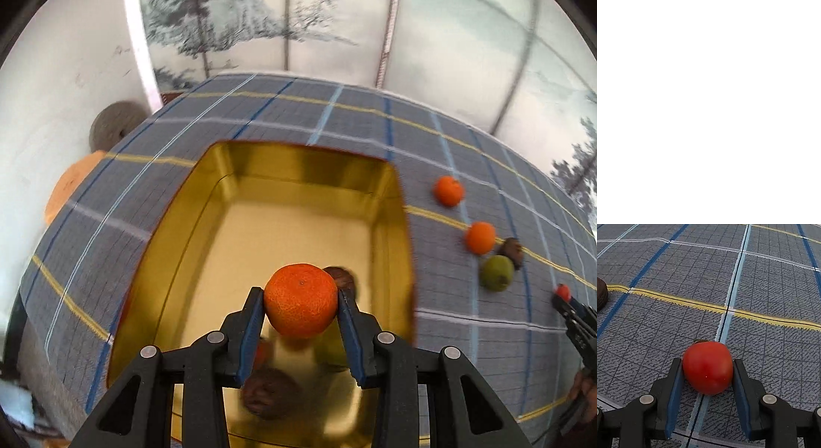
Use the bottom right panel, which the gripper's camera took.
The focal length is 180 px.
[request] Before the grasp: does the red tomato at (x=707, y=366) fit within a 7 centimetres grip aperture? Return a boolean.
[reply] True
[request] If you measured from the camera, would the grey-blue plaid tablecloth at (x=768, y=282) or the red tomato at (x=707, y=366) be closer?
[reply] The red tomato
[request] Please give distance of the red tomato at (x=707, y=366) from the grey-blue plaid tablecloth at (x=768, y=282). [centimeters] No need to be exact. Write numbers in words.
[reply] Thirteen centimetres
